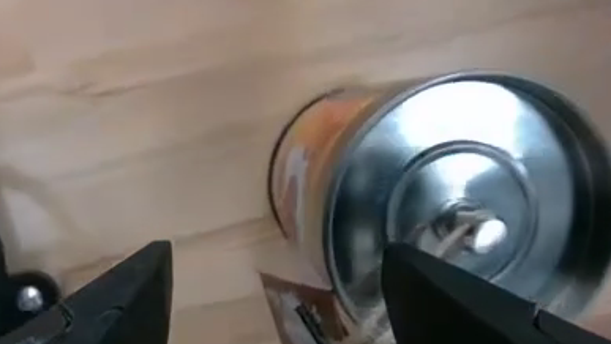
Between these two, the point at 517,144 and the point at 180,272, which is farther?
the point at 180,272

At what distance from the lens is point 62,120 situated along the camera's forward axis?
0.614 feet

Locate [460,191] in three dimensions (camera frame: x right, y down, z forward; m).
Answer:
(0.039, 0.005, 0.138)

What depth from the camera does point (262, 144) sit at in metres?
0.206

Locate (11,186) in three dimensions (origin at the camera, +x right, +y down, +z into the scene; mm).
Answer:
(-114, 6, 185)

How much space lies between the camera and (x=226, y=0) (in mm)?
197

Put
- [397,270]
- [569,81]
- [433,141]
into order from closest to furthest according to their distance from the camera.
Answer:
1. [397,270]
2. [433,141]
3. [569,81]

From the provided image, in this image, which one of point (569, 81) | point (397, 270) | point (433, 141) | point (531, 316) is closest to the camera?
point (531, 316)

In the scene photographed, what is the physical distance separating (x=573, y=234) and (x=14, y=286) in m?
0.180

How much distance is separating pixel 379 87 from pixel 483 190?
0.284ft

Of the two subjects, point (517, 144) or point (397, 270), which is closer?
point (397, 270)

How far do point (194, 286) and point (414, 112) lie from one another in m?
0.118

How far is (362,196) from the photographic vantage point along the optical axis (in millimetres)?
135

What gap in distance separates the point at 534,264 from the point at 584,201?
22 mm

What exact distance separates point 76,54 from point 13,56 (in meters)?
0.024

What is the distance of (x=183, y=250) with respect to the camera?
0.663ft

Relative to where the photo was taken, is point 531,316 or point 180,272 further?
point 180,272

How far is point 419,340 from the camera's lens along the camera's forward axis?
0.302 ft

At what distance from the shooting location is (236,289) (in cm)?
20.8

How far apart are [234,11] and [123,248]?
104 millimetres

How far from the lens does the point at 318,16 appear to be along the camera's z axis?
0.676 ft

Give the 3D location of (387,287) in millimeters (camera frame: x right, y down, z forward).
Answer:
(16, 23, 105)

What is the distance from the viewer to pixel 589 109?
0.774 ft
